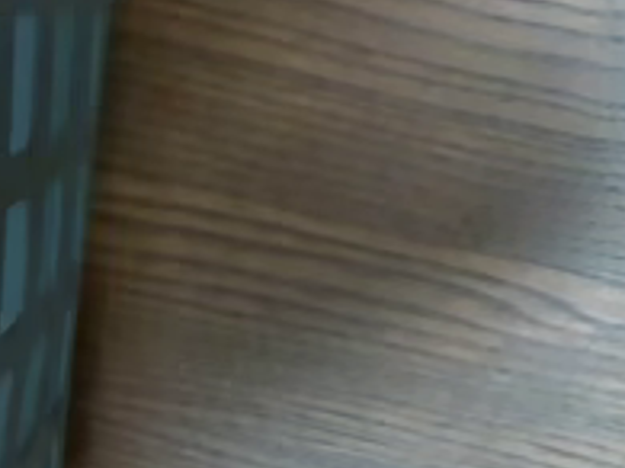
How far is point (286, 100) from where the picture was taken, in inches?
12.1 inches from the camera.
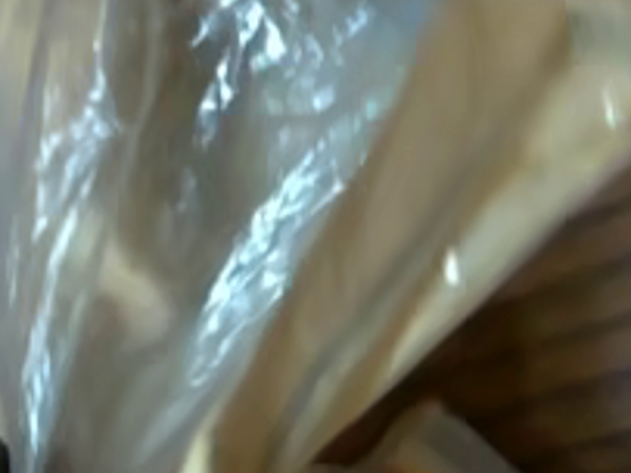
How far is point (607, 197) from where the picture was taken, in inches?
7.0 inches from the camera.
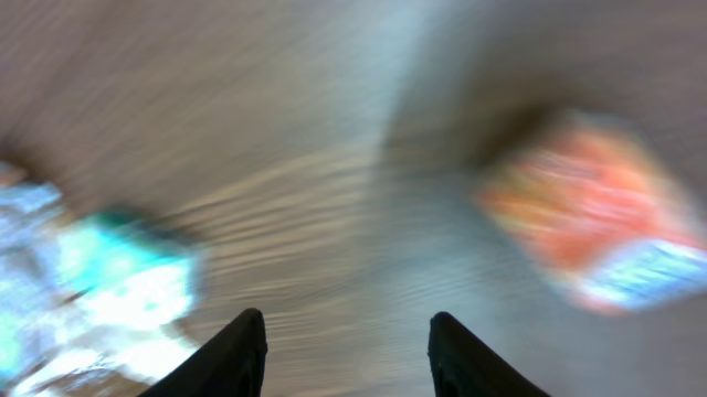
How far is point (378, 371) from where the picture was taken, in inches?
9.3 inches from the camera.
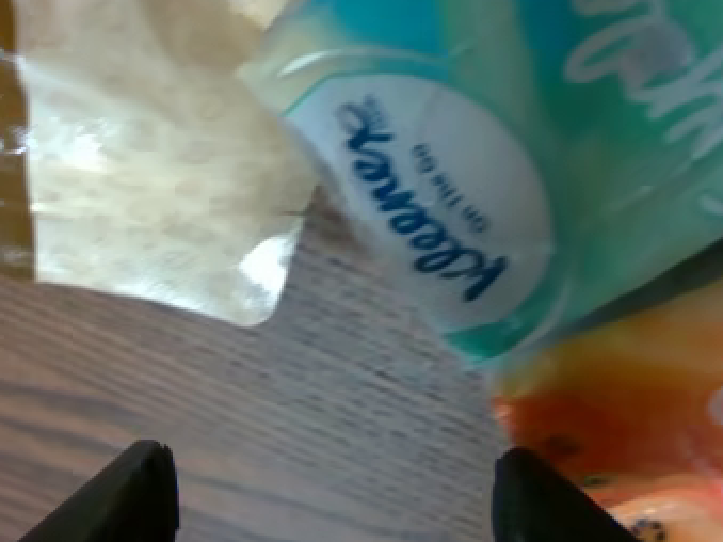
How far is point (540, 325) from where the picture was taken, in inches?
3.4 inches from the camera.
